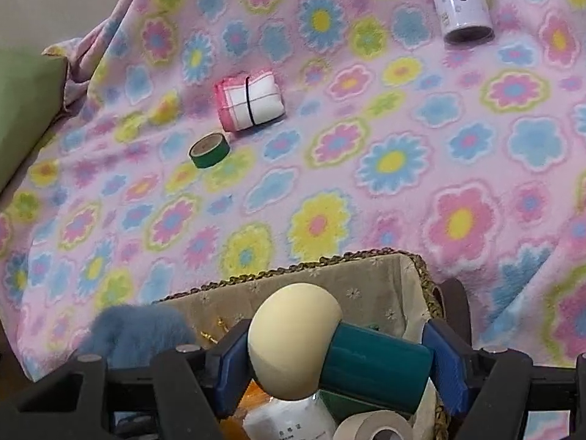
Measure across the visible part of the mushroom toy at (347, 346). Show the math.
Real span ≈ 4.9 cm
Edge pixels: (247, 335), (431, 356)
Apparent span = √((431 − 247)² + (356 − 335)²) = 185 px
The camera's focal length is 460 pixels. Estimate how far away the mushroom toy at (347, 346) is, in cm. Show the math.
Distance = focal length × real span ÷ apparent span = 460 × 4.9 ÷ 185 = 12.2 cm
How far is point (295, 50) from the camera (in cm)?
57.2
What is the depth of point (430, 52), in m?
0.523
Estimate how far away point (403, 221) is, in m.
0.335
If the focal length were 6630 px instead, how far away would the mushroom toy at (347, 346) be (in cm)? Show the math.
Distance = focal length × real span ÷ apparent span = 6630 × 4.9 ÷ 185 = 175.6 cm
